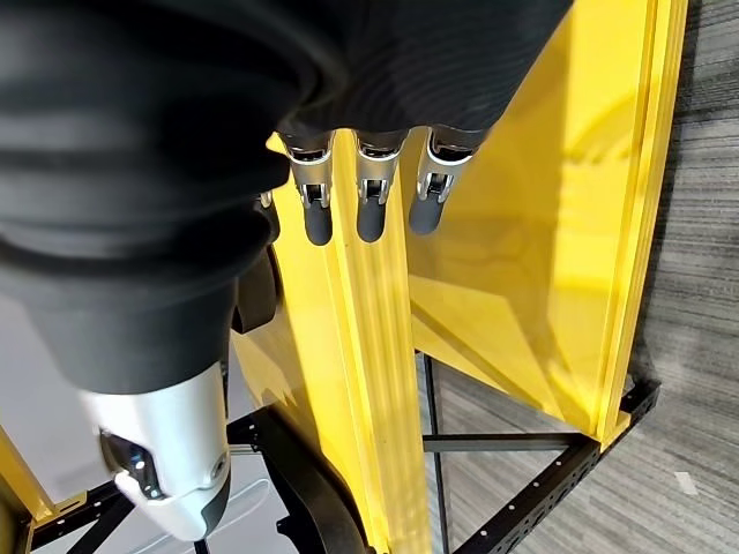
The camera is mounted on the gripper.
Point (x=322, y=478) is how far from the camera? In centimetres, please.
Roughly 37.0 cm.
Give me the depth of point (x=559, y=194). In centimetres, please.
I'd estimate 45.0 cm.
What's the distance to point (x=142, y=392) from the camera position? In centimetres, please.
Approximately 6.6 cm.
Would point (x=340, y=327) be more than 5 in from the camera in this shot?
yep
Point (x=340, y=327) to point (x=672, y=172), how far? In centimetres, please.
Best guess: 57.7 cm.
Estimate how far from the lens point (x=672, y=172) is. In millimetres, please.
511 mm, roughly.
